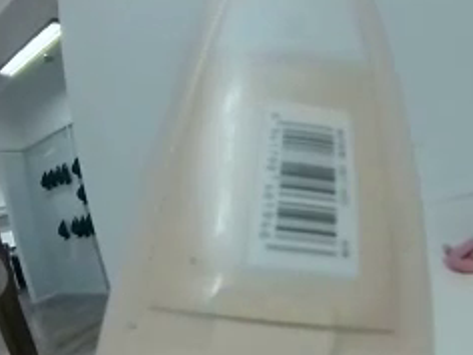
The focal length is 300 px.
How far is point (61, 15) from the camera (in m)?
1.054
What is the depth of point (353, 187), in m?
0.080
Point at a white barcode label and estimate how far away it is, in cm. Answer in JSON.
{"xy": [307, 209], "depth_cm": 7.7}
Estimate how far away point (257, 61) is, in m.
0.097
